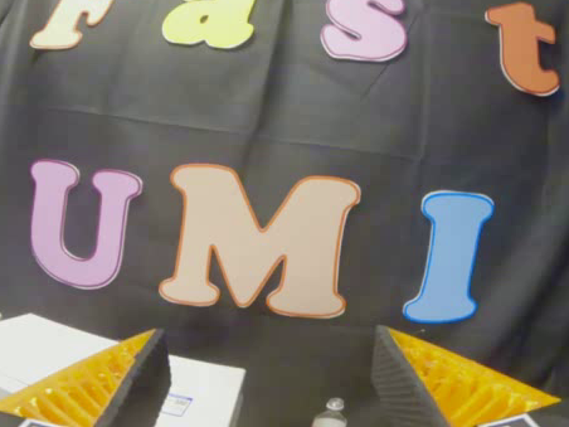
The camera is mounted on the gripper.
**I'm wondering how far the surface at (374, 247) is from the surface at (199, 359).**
About 0.442 m apart.

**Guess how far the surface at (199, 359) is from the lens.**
Roughly 0.780 m from the viewpoint.

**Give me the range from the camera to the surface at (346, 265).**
It's 0.772 m away.

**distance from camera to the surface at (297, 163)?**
Somewhere near 0.792 m.

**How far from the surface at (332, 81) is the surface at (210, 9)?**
About 0.374 m apart.

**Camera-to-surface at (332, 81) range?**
0.809 m from the camera.

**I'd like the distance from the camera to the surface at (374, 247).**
Maybe 0.770 m.

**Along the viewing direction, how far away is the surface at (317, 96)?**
The camera is 0.805 m from the surface at (317, 96).

